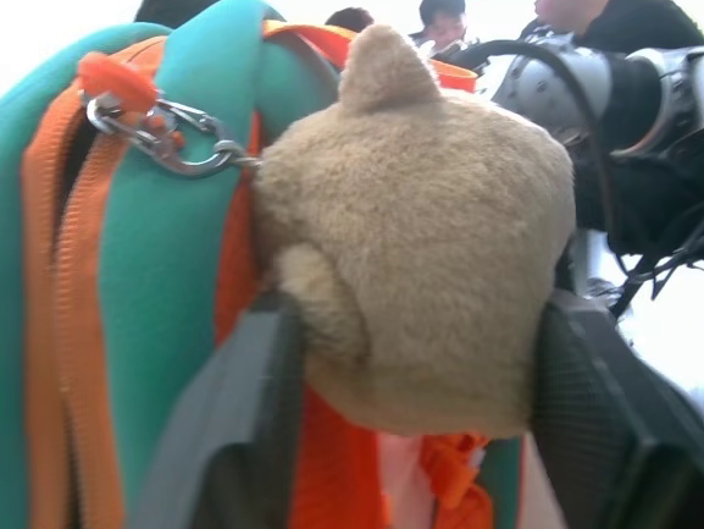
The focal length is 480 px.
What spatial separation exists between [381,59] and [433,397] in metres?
0.065

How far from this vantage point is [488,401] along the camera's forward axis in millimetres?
85

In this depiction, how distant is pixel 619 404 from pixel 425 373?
0.098ft

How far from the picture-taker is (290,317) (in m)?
0.085

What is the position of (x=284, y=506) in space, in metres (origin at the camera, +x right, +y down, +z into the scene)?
(-0.011, 0.038, 0.076)

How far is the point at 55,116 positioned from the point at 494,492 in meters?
0.213

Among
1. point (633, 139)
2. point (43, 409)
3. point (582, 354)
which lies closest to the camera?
point (582, 354)

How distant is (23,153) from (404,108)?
0.081 meters

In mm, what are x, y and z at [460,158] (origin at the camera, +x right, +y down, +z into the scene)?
(20, -20, 88)

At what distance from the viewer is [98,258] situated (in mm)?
91

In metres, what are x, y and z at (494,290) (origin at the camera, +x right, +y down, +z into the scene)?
(0.024, 0.004, 0.081)

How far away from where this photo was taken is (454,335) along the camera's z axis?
0.080 m

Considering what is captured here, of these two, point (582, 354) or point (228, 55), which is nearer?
point (582, 354)

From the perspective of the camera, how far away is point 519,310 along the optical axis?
0.083 metres

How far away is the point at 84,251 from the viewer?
93 mm

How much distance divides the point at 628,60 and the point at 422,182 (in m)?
0.268

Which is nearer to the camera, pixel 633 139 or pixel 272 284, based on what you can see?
pixel 272 284

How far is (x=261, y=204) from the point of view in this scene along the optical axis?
101 millimetres

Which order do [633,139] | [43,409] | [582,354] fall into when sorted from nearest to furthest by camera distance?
[582,354]
[43,409]
[633,139]

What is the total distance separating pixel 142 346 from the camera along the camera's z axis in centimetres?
8.7

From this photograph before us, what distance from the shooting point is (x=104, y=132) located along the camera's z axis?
0.094 meters
